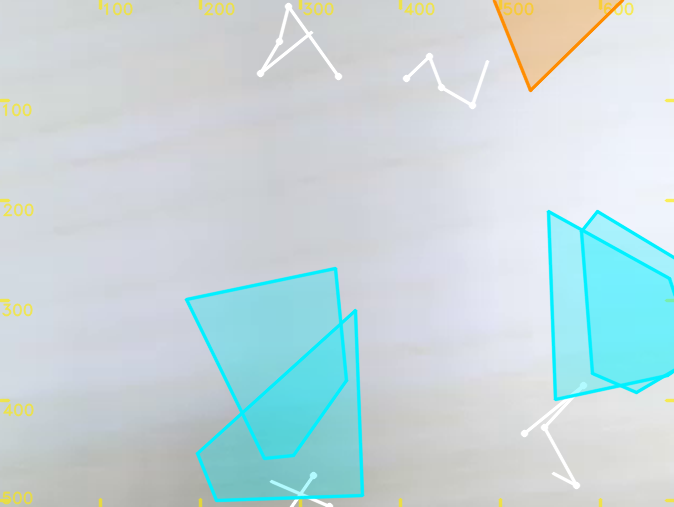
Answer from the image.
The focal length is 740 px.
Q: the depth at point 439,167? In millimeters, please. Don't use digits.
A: one hundred forty millimetres
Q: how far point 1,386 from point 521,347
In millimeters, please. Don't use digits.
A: ninety-five millimetres
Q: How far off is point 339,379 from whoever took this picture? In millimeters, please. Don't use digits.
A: one hundred thirty-three millimetres
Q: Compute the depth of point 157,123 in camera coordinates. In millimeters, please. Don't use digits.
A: one hundred forty millimetres
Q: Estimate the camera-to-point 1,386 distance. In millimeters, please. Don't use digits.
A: one hundred thirty-one millimetres
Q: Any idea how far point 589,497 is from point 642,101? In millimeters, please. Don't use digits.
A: sixty-eight millimetres
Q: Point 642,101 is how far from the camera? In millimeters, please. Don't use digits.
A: one hundred forty-three millimetres
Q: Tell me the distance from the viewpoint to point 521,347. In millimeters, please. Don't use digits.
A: one hundred thirty-five millimetres
